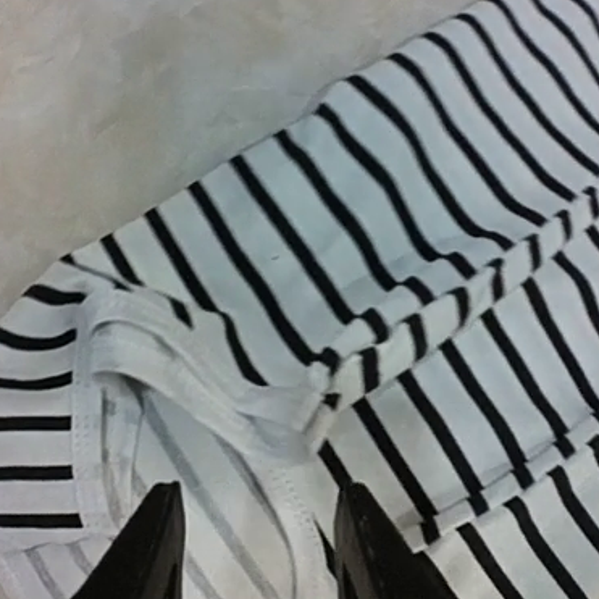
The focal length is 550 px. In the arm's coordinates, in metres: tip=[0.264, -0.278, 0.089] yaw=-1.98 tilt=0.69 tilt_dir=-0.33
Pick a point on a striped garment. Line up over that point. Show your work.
Striped garment: at (478, 294)
Where the gripper would land: (276, 444)
Error right in the picture ≈ 0.067 m
Error up in the picture ≈ 0.049 m
Picture right, in the arm's axes = (cos(yaw), sin(yaw)) = (cos(-1.98), sin(-1.98)) = (-0.398, -0.917)
Picture up, in the arm's axes = (-sin(yaw), cos(yaw)) = (0.917, -0.398)
Move = error right × picture right + error up × picture up = 0.067 × (-0.398, -0.917) + 0.049 × (0.917, -0.398) = (0.018, -0.081) m
New position = tip + move = (0.264, -0.278) + (0.018, -0.081) = (0.282, -0.359) m
Length of the move = √(0.018² + (-0.081)²) = 0.083 m
Lined up to begin with (within 0.02 m)? 0.083 ≥ 0.02, so no
